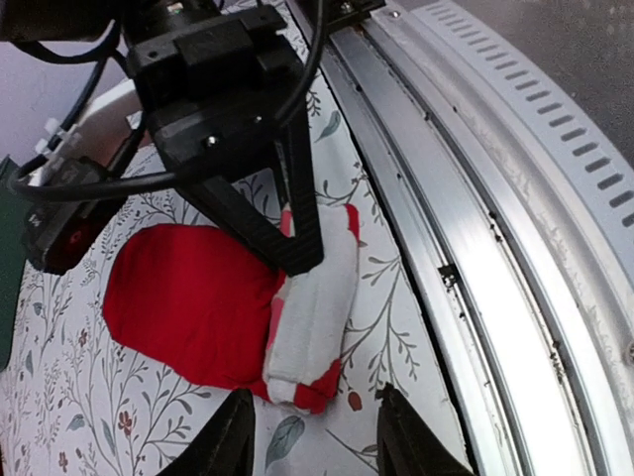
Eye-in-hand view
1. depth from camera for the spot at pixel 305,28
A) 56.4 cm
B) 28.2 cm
B
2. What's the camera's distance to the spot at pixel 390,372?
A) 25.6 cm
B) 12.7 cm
B
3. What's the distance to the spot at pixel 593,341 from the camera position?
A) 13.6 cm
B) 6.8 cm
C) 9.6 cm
C
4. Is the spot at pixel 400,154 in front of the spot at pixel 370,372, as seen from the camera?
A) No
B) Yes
A
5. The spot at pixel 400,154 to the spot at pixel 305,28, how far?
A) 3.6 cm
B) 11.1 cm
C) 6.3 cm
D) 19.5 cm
D
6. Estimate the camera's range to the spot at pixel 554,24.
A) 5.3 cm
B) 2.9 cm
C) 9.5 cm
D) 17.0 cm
D
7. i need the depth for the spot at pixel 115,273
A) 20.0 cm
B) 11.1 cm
A
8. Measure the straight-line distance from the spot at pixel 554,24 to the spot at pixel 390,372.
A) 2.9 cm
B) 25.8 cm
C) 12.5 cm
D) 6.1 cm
B
